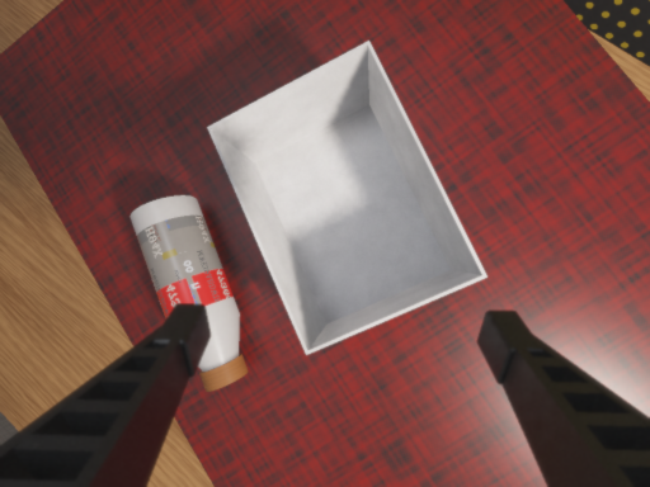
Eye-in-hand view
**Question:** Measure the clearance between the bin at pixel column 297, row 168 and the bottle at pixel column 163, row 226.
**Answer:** 4.6 centimetres

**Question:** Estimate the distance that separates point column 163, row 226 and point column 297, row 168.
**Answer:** 10.3 centimetres

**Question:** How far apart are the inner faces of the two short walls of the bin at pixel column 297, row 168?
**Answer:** 13.4 centimetres

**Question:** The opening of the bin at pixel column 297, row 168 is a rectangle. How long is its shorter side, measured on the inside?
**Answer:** 9.7 centimetres

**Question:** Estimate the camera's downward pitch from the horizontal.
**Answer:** 81°

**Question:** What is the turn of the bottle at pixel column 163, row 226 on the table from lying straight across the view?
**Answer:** 68°

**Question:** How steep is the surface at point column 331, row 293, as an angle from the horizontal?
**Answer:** 0°

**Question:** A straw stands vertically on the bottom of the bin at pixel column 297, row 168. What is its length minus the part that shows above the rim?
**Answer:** 7.2 centimetres

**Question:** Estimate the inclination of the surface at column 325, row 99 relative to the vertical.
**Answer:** 0°

